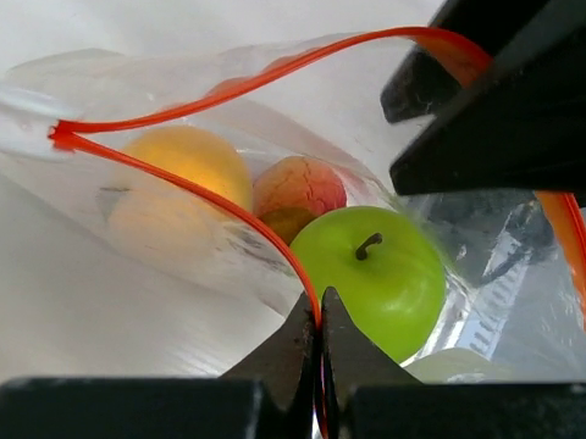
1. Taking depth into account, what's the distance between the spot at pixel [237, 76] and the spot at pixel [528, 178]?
12.0in.
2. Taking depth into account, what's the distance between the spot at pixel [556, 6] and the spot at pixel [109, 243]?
11.7in.
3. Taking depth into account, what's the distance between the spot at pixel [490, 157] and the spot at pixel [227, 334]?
10.3in.
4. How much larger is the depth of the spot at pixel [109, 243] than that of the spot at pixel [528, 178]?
8.2in.
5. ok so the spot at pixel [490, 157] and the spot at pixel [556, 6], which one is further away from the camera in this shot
The spot at pixel [490, 157].
